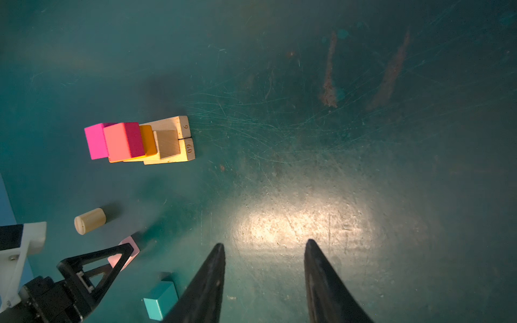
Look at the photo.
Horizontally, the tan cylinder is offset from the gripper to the left.
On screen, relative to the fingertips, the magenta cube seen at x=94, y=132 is higher.
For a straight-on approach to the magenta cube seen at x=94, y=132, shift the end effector 16 cm left and 2 cm up.
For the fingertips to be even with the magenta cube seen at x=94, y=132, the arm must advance 10 cm.
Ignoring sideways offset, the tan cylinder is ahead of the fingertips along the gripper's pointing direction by 15 cm.
